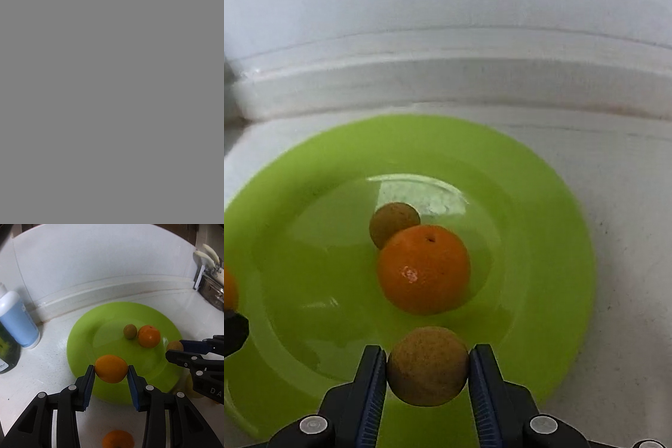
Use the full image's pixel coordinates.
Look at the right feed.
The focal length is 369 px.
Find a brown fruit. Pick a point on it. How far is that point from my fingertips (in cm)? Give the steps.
Where the fingertips would meet: pixel (429, 357), depth ≈ 12.9 cm
Brown fruit: pixel (428, 367), depth ≈ 10.8 cm
Ahead = object depth − fingertip depth = 10.8 − 12.9 = -2.1 cm
Right of the fingertips ≈ 0.0 cm
Down from the fingertips ≈ -0.3 cm
Distance = √(ahead² + right² + down²) = √((-2.1)² + 0.0² + (-0.3)²) = 2.1 cm
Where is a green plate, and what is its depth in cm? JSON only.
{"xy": [548, 228], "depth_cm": 18.4}
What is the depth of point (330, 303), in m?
0.189
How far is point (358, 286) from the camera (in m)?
0.193
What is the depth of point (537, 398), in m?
0.136
